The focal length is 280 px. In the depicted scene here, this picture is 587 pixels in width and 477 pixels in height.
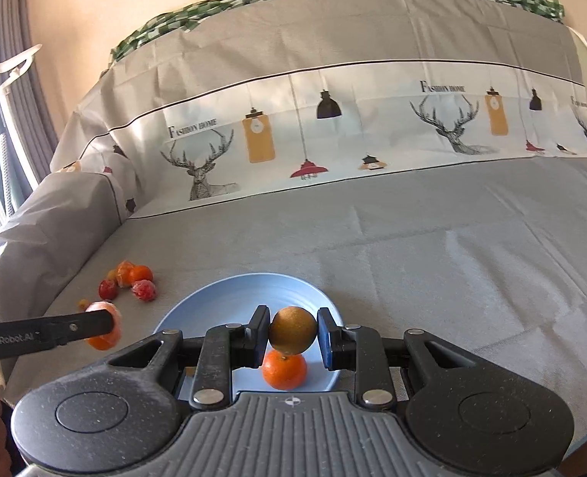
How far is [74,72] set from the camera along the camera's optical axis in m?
0.68

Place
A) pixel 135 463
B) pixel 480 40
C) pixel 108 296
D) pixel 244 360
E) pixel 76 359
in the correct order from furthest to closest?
pixel 480 40
pixel 108 296
pixel 76 359
pixel 244 360
pixel 135 463

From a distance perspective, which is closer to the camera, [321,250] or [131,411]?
[131,411]

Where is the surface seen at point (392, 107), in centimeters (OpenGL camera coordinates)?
(22.7, 30.2, -58.6)

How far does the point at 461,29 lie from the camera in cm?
49.3

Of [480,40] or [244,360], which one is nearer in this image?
[244,360]

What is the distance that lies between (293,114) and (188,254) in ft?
1.25

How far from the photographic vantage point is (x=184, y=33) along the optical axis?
0.55 m

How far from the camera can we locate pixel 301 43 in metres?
0.55

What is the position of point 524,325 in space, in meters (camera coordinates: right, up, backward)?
(0.232, -0.085, -0.211)

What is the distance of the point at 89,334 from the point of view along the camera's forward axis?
151mm

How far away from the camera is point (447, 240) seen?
0.35 m

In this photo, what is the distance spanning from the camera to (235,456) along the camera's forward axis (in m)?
0.04

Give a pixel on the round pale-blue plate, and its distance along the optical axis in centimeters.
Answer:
(205, 307), 31.4 centimeters

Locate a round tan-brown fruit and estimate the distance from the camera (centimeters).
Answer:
[293,330], 12.2 centimeters

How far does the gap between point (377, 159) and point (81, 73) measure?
3.355ft

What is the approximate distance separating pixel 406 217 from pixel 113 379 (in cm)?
41.9

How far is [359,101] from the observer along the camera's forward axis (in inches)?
23.13

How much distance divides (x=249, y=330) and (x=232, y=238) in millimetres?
363
